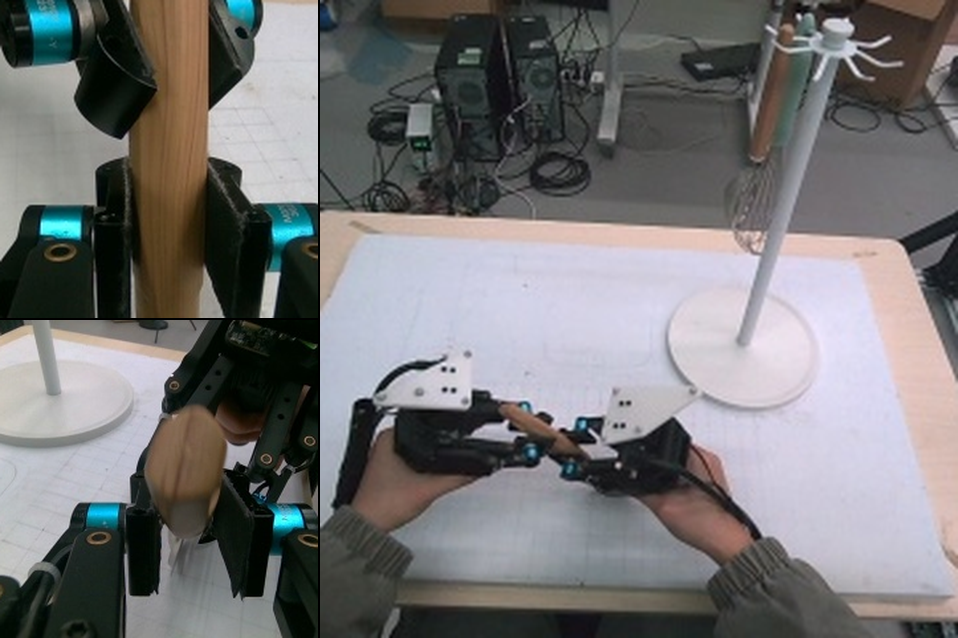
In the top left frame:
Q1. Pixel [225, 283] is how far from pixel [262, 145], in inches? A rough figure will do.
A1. 9 inches

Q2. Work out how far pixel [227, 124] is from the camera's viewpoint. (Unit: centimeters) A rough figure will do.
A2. 30 centimeters

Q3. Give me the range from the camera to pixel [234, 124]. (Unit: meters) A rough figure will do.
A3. 0.30 meters

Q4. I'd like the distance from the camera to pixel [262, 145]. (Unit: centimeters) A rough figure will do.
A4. 29 centimeters

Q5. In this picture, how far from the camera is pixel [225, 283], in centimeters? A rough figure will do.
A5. 8 centimeters

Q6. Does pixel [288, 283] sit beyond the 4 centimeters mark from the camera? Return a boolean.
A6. true

